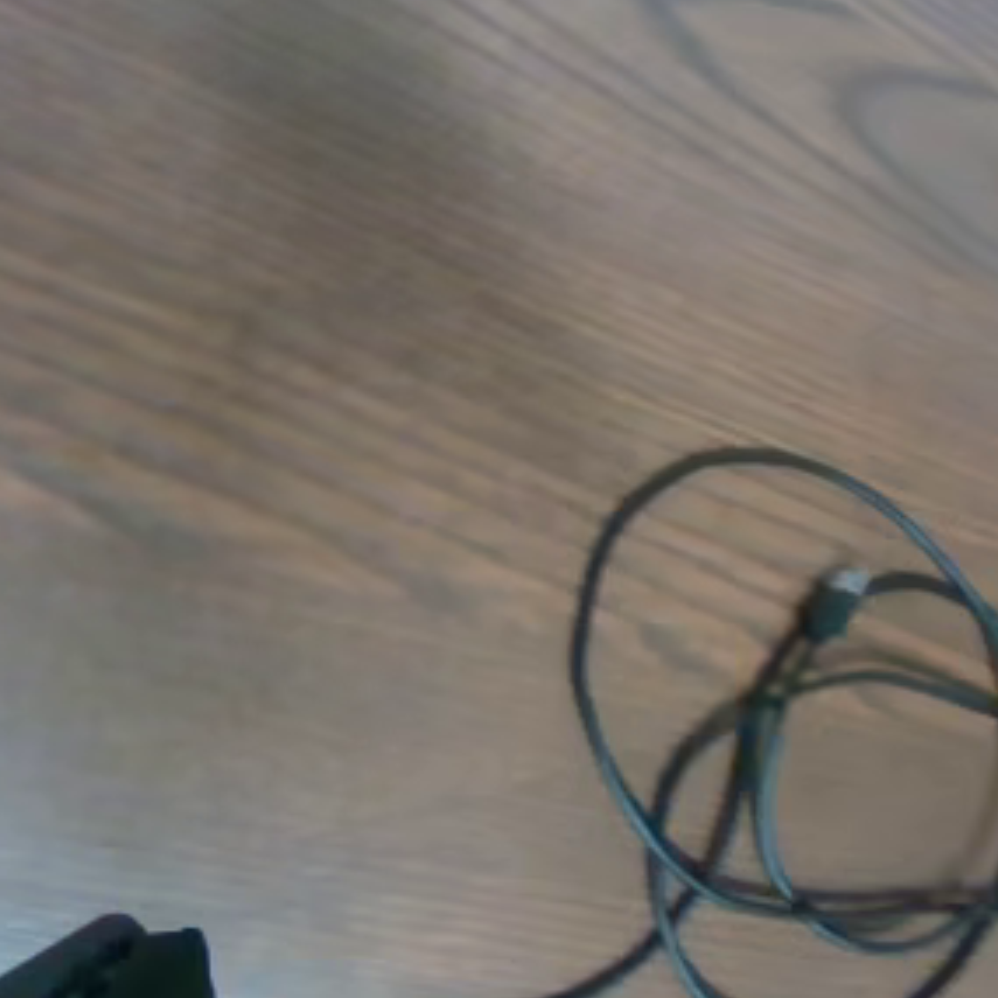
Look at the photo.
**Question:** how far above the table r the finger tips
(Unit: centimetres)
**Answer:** 25.2 cm

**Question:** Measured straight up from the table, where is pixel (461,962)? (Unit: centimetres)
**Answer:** 0.0 cm

